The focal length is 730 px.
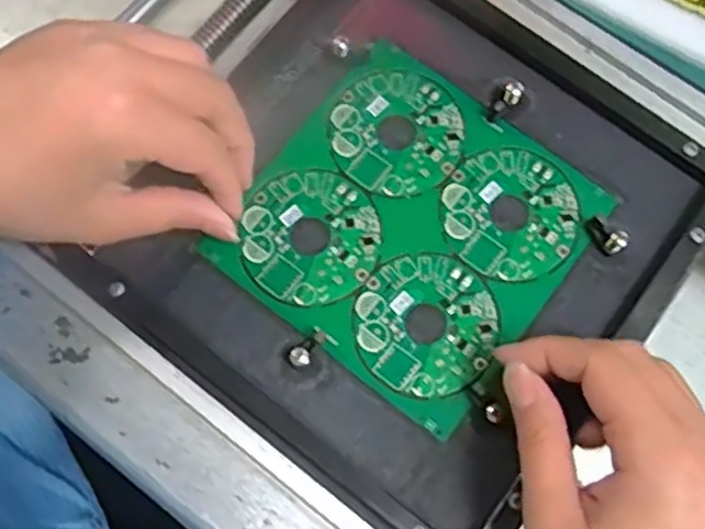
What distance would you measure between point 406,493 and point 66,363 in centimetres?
15.9

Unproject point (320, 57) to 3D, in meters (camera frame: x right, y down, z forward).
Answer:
(-0.017, -0.105, 0.372)

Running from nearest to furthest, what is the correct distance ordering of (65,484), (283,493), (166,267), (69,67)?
(69,67) < (283,493) < (166,267) < (65,484)

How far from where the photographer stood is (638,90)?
368 mm

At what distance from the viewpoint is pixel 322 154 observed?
0.359 m

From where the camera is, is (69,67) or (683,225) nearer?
(69,67)

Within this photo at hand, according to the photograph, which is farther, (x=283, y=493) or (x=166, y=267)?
(x=166, y=267)

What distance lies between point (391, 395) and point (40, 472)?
237 millimetres

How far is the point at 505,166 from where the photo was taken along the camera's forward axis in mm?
358

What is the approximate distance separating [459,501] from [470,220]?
0.425 ft

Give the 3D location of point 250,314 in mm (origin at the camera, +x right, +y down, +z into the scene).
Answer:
(-47, 23, 340)

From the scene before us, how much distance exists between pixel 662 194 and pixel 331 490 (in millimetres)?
212

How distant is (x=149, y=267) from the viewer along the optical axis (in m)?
0.343

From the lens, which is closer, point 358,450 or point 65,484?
point 358,450

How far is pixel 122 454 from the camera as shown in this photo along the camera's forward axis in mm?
313

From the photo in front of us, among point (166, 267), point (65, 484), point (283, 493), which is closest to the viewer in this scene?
point (283, 493)

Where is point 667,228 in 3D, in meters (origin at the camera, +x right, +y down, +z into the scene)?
(0.152, -0.017, 0.352)

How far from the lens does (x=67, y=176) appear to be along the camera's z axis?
0.906 ft

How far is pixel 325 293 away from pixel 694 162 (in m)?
0.190

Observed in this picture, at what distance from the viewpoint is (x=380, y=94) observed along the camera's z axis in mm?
367

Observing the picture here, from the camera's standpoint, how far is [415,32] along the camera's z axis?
0.381m

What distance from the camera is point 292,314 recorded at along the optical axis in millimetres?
339

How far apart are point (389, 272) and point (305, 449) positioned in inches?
3.52
